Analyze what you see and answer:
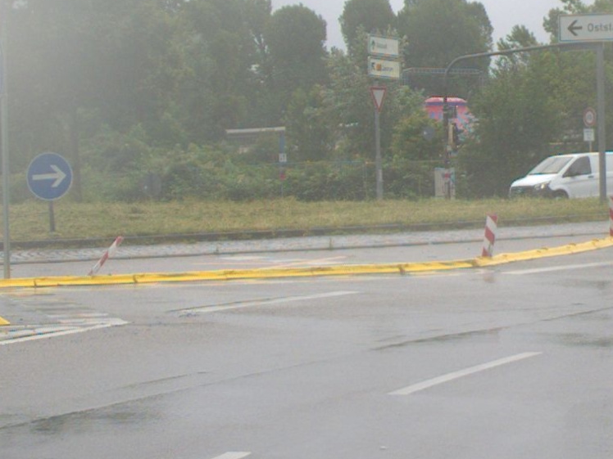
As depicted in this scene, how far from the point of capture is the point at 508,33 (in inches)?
1792

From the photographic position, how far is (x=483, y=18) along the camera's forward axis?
45643mm

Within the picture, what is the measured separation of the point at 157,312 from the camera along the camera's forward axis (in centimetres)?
2338

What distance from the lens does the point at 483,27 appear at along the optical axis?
149 feet

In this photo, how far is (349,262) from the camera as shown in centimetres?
3125
